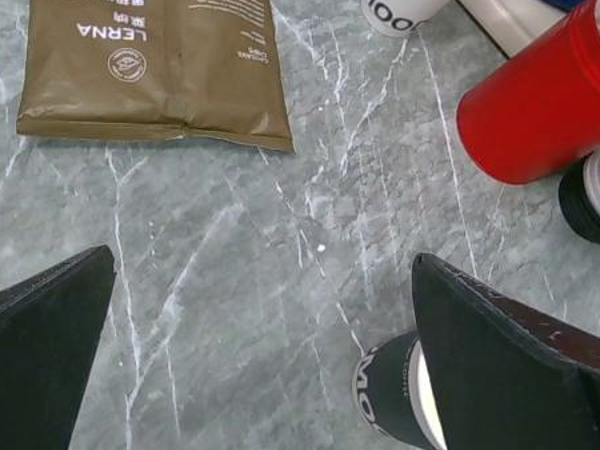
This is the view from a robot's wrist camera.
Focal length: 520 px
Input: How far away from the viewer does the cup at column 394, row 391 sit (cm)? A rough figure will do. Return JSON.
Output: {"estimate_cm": 31}
